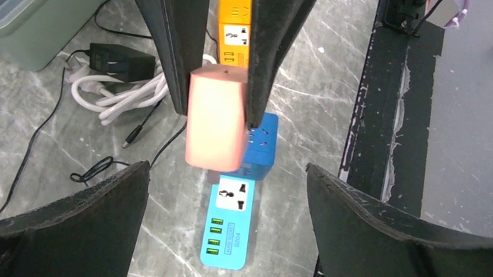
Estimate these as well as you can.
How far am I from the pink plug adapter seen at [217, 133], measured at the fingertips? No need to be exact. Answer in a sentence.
The Euclidean distance from the gripper fingertips to the pink plug adapter seen at [217, 133] is 1 inch.
